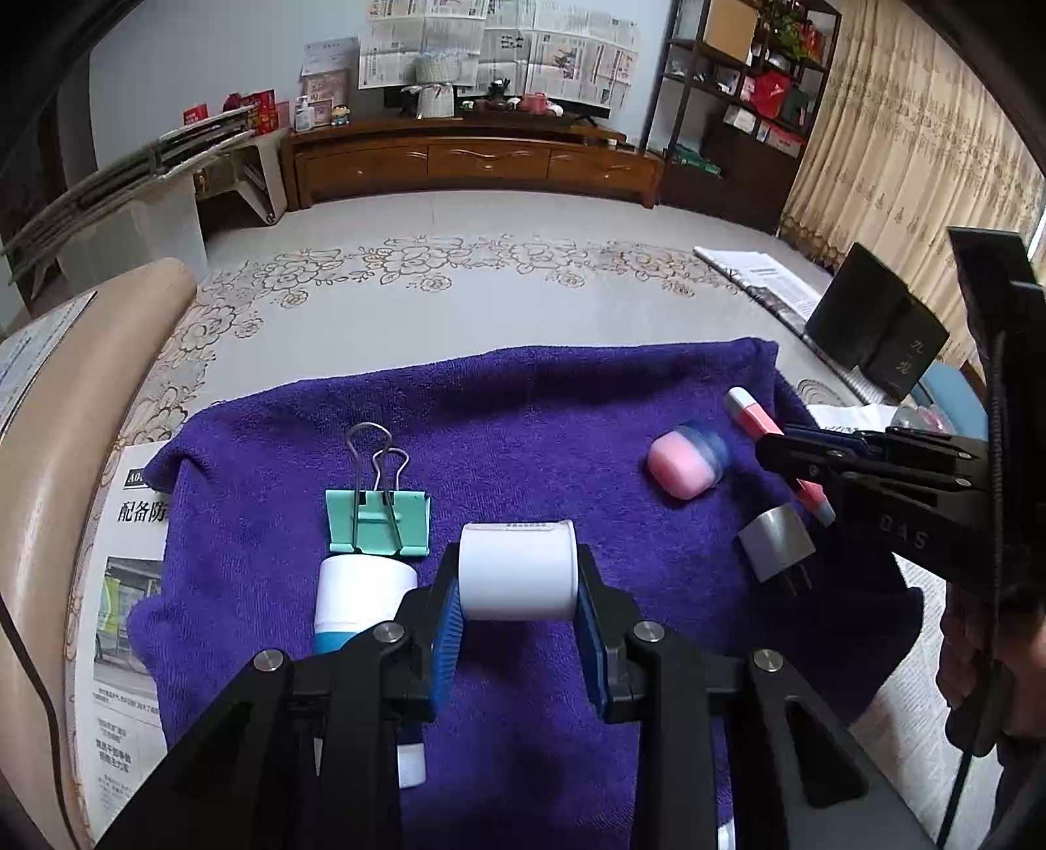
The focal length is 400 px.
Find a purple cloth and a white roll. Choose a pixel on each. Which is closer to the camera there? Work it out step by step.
Purple cloth: at (517, 432), depth ≈ 19.4 cm
White roll: at (517, 571), depth ≈ 9.6 cm
Depths: 9.6 < 19.4
Closer: white roll
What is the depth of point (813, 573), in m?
0.159
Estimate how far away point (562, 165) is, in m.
1.496
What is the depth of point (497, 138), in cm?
134.9
